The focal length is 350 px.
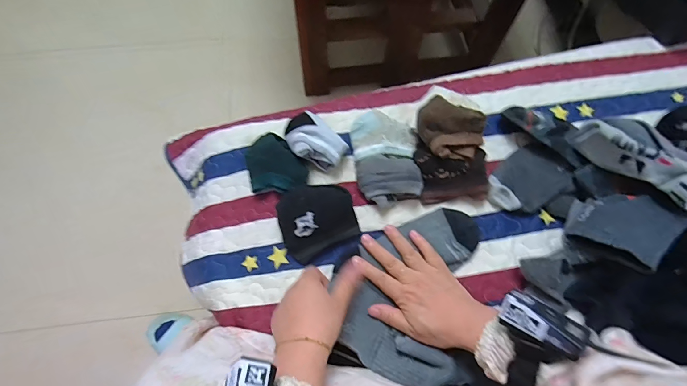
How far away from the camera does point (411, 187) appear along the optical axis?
1.464 ft

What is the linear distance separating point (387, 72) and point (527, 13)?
19.78 inches

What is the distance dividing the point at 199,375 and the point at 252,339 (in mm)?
81

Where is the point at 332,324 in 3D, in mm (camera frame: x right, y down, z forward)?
(-11, 131, 347)

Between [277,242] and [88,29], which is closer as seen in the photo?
[277,242]

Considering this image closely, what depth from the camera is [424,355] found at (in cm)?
40.5

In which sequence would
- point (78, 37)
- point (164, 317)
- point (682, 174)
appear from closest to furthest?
point (682, 174), point (164, 317), point (78, 37)

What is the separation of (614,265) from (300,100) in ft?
2.854

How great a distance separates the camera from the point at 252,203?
473mm

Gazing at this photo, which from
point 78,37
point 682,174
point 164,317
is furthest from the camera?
point 78,37

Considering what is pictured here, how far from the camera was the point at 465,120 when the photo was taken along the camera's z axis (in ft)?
1.379

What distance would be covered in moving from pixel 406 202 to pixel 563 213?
199 mm

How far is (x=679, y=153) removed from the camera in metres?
0.410

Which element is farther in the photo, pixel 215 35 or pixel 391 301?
pixel 215 35

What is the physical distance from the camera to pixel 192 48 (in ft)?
3.758

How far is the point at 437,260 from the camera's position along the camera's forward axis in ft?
1.444

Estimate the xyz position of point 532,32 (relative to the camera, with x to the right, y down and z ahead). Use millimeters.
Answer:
(615, -522, 1139)

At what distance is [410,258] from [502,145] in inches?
8.47

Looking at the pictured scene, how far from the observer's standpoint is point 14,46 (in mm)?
1088

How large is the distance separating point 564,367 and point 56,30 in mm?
1545

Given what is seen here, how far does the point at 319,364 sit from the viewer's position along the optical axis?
12.14 inches

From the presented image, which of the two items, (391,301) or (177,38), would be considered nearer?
(391,301)

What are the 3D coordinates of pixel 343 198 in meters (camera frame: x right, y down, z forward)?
(0.000, 0.007, 0.435)
